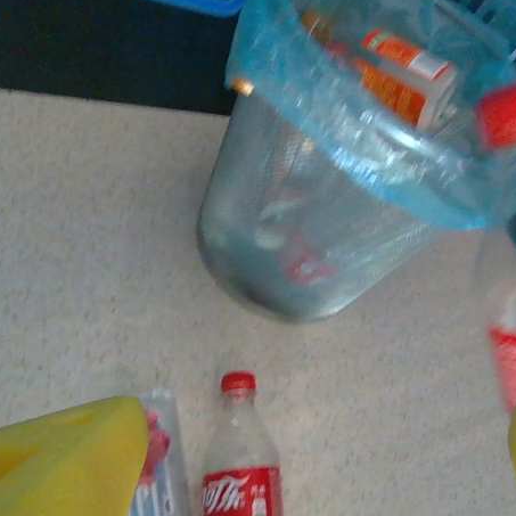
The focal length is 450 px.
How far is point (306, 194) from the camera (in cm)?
33.7
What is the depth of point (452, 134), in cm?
39.7
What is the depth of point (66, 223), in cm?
43.3
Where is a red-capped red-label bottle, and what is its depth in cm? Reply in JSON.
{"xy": [243, 499], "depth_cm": 32.0}
